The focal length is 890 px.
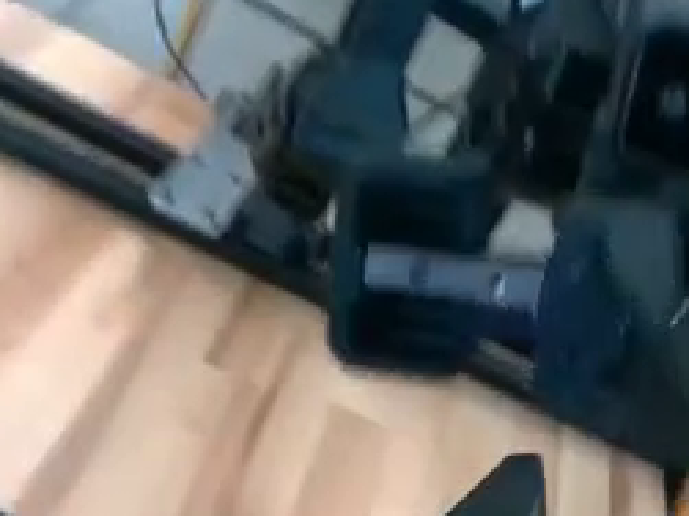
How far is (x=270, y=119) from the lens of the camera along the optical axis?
24.32 inches

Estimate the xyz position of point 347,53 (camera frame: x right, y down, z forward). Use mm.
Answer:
(5, -126, 578)

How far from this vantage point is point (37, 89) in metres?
0.70

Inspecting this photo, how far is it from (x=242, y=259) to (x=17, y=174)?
151mm

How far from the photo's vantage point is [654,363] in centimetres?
18.3

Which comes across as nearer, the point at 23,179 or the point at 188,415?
the point at 188,415

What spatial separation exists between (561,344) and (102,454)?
1.171 ft

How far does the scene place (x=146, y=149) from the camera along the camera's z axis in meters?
0.70

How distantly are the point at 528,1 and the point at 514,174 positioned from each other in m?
0.08

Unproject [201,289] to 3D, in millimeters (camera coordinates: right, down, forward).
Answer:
(-92, 23, 640)

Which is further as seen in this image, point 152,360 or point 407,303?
point 152,360

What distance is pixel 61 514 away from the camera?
1.574ft

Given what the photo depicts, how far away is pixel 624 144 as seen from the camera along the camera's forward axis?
24.6cm

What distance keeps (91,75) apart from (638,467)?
0.53m

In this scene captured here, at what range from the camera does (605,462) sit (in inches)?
26.11

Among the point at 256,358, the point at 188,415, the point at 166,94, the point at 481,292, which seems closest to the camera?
the point at 481,292

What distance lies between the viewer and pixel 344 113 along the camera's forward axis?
1.907ft

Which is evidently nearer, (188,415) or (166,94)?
(188,415)

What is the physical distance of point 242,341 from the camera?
619mm

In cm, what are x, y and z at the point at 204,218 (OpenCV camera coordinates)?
(-9.2, -2.6, 66.3)

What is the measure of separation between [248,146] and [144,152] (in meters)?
0.08

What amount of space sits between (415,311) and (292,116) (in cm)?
36.7

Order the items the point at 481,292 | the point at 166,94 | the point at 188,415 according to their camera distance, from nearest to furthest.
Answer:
the point at 481,292 → the point at 188,415 → the point at 166,94
